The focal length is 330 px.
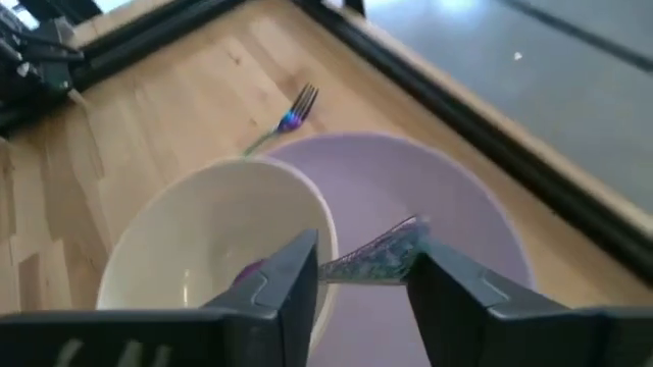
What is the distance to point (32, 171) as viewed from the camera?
38.5cm

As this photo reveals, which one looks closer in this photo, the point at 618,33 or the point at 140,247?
the point at 140,247

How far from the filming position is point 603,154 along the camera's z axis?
1.182 meters

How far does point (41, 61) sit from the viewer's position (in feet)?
1.380

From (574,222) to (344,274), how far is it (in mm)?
227

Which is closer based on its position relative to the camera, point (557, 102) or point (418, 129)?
point (418, 129)

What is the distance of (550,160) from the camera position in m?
0.258

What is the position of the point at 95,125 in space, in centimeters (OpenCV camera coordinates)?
(-29.6, -7.4, 40.7)

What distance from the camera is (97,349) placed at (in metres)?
0.035

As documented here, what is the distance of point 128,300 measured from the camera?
0.193 m

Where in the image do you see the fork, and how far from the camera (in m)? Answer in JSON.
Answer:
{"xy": [286, 117], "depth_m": 0.339}

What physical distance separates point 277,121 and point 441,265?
0.986ft

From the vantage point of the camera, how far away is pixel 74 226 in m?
0.331

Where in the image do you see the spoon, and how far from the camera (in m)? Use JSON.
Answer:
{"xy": [381, 257], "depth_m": 0.093}

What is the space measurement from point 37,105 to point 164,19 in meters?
0.206

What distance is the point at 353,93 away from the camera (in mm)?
352

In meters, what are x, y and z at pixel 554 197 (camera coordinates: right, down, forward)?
(0.168, 0.009, 0.247)

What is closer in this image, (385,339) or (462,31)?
(385,339)

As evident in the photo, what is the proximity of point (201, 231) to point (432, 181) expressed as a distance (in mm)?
179
